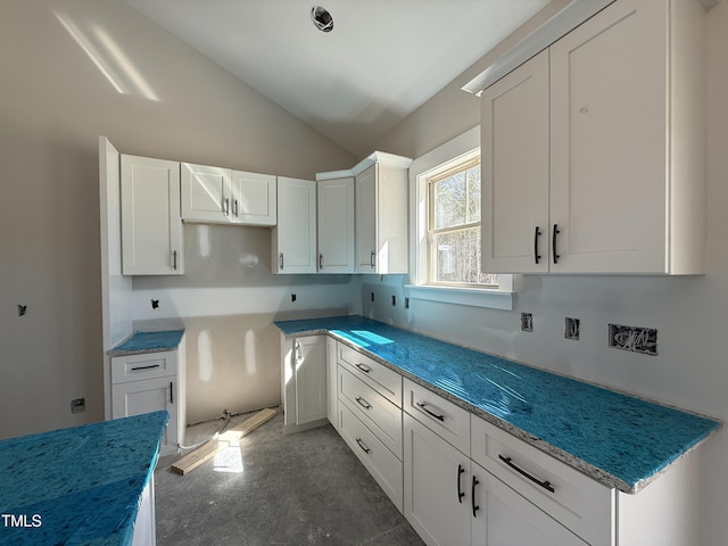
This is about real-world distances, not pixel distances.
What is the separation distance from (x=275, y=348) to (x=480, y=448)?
2.37m

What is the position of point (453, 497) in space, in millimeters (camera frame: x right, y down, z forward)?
(390, 982, 1312)

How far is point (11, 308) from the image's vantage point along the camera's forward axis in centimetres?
225

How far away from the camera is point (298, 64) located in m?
2.46

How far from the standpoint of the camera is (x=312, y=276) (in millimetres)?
3248

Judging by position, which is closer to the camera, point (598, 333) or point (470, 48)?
point (598, 333)

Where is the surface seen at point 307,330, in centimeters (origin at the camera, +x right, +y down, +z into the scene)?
(-49, 50, 261)

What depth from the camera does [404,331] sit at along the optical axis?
2.57m

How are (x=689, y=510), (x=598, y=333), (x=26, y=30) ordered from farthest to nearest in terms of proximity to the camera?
(x=26, y=30) → (x=598, y=333) → (x=689, y=510)

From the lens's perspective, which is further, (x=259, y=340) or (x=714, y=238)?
(x=259, y=340)

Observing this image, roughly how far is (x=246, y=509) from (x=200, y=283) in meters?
1.83

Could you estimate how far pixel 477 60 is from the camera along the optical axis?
6.24 ft

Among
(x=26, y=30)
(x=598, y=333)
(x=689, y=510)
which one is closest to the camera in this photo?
(x=689, y=510)

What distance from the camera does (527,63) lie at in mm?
1236

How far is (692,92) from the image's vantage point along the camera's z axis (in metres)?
0.97

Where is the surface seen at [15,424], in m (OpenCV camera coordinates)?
(-2.66, 1.16, 2.29)

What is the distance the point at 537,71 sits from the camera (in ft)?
3.92

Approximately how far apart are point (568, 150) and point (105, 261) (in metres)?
2.70

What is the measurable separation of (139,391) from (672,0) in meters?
3.29

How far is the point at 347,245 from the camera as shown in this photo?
9.18 feet

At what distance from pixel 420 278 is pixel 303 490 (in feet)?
5.57

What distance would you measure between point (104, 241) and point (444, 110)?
2.54 meters

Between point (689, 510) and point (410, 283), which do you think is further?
point (410, 283)
